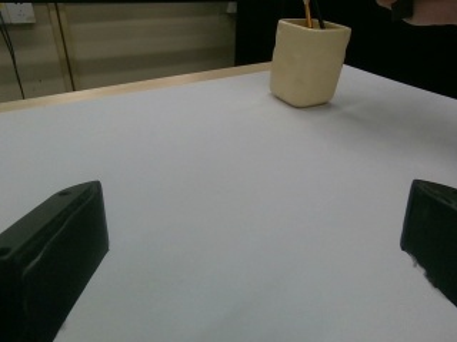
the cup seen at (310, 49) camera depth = 0.41 metres
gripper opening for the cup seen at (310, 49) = 0.10 metres
